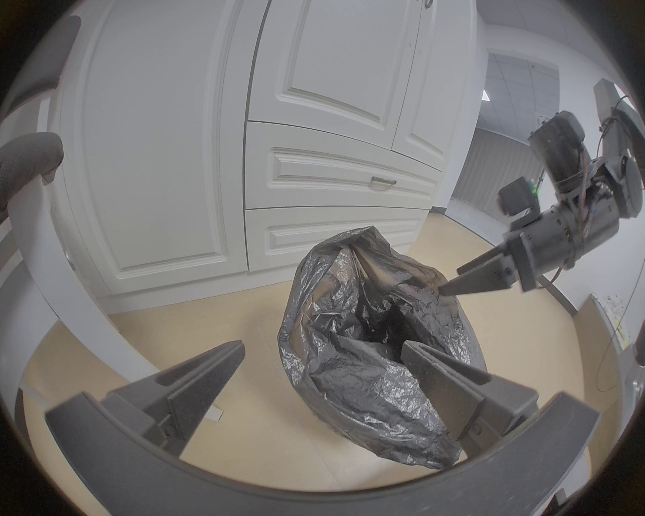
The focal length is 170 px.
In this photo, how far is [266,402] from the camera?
10.97 inches

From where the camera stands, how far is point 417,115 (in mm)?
404

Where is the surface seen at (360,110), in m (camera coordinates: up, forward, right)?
(0.357, 0.336, 0.092)

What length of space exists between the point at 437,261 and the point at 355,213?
69.2cm

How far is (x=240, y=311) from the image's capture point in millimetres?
449

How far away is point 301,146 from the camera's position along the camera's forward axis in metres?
0.336

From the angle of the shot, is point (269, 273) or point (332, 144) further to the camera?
point (269, 273)

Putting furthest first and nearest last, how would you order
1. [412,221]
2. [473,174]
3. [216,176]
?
[473,174]
[412,221]
[216,176]

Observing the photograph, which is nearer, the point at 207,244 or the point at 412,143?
the point at 207,244

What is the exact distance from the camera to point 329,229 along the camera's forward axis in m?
0.521

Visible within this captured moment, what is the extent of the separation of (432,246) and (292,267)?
992 mm

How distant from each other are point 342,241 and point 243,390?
0.357m

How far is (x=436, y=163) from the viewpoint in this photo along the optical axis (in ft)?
1.894

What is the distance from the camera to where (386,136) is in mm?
411

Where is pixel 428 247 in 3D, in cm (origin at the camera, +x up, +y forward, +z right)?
(7.7, 103.8, 70.4)

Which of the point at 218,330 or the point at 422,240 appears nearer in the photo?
the point at 218,330

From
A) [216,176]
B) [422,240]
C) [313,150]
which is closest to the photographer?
[216,176]

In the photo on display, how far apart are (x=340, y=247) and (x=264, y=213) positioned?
252mm

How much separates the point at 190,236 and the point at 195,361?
1.211ft

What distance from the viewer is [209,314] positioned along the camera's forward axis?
0.415 m

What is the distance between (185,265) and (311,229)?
1.126 feet

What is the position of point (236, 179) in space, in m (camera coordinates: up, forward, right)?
(0.162, 0.315, -0.174)

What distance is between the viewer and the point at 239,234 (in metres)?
0.389
